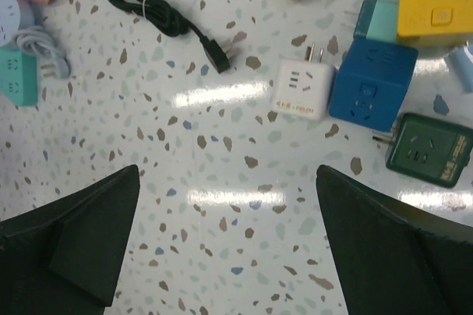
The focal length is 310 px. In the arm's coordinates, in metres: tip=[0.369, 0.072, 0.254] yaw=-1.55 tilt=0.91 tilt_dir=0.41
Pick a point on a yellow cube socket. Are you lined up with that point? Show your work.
Yellow cube socket: pixel (435, 4)
Going straight down, the gripper lands at: (317, 141)
Error right in the image ≈ 0.103 m
Error up in the image ≈ 0.114 m
Image right, in the arm's axes = (cos(yaw), sin(yaw)) = (cos(-1.55), sin(-1.55)) = (0.021, -1.000)
Image up, in the arm's axes = (-sin(yaw), cos(yaw)) = (1.000, 0.021)
Move = error right · image right + error up · image up = 0.103 · (0.021, -1.000) + 0.114 · (1.000, 0.021) = (0.116, -0.101) m
Goal = tip + move = (0.369, 0.072) + (0.116, -0.101) = (0.485, -0.029) m
Length of the move = √(0.116² + (-0.101)²) = 0.154 m
Lined up (within 0.02 m)? 0.154 ≥ 0.02, so no
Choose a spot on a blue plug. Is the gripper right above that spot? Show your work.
Blue plug: pixel (376, 69)
Going straight down, the gripper lands at: (317, 141)
Error right in the image ≈ 0.063 m
Error up in the image ≈ 0.070 m
Image right, in the arm's axes = (cos(yaw), sin(yaw)) = (cos(-1.55), sin(-1.55)) = (0.021, -1.000)
Image up, in the arm's axes = (-sin(yaw), cos(yaw)) = (1.000, 0.021)
Move = error right · image right + error up · image up = 0.063 · (0.021, -1.000) + 0.070 · (1.000, 0.021) = (0.071, -0.062) m
Goal = tip + move = (0.369, 0.072) + (0.071, -0.062) = (0.440, 0.010) m
Length of the move = √(0.071² + (-0.062)²) = 0.094 m
Lined up (within 0.02 m)? 0.094 ≥ 0.02, so no
